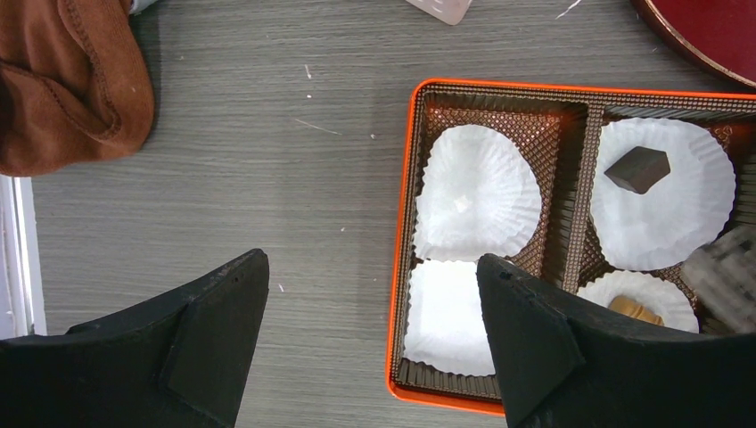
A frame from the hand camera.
From the wrist camera, does the brown cloth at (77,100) show up left or right of the gripper? Answer: Left
Left of the end effector or right of it, where's the dark block at (638,169)? Answer: Right
Quick check: fingertips to the brown cloth, along the approach axis, how far, in centimetres? Answer: Roughly 16.1 centimeters
Would the gripper still be short of the dark block at (638,169) after advancing 20 centimeters in the direction it points? Answer: No
